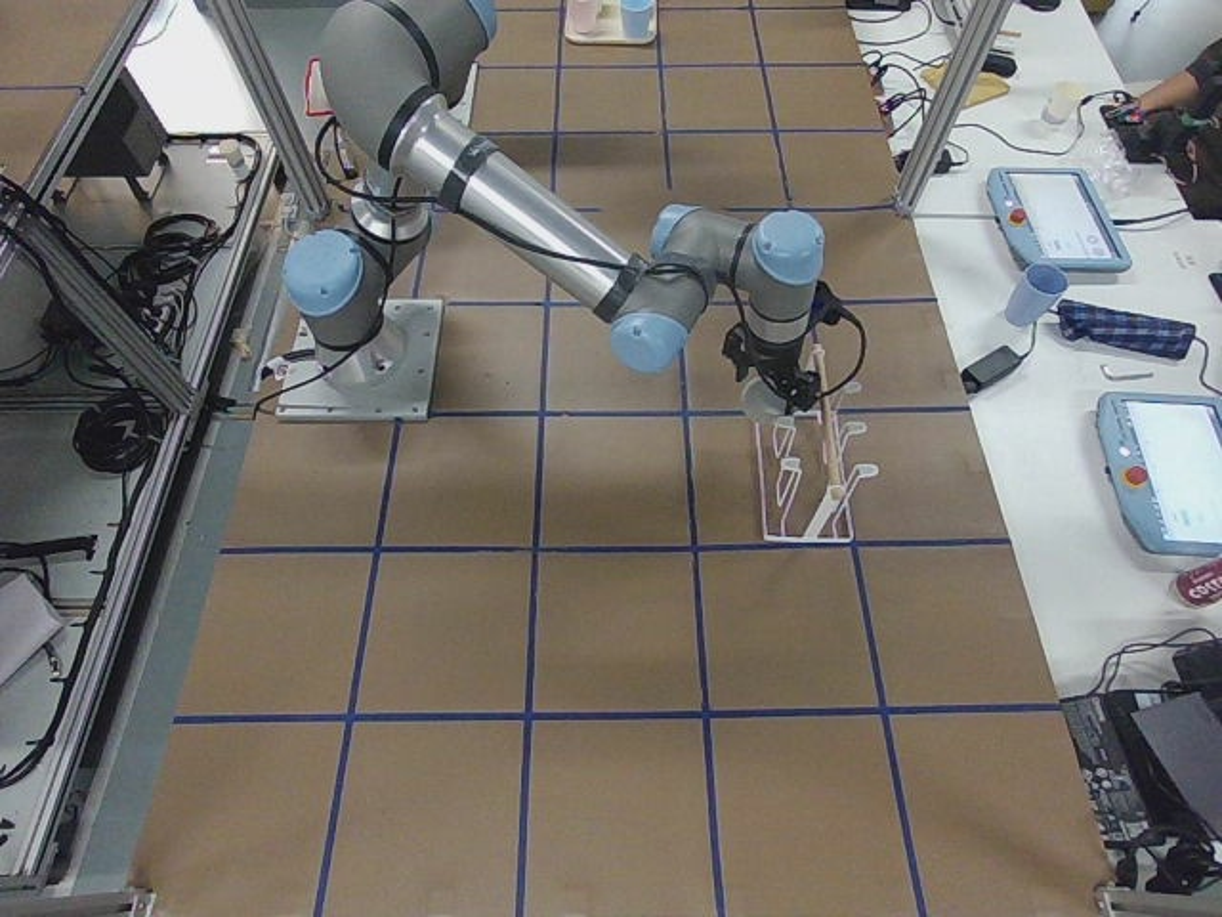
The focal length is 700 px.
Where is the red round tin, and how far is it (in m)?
(1198, 587), 1.052 m
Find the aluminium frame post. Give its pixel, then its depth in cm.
(974, 44), 111.3 cm
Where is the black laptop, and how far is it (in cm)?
(1175, 736), 88.3 cm
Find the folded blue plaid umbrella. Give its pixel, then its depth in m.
(1108, 325), 1.309 m
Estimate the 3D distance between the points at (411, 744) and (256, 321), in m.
1.82
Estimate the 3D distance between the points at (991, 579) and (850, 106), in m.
1.10
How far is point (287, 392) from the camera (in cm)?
118.5
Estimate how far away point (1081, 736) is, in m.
0.94
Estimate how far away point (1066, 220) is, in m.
1.47
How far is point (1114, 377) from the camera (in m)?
1.30
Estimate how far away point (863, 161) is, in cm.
148.8
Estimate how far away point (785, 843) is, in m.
0.87
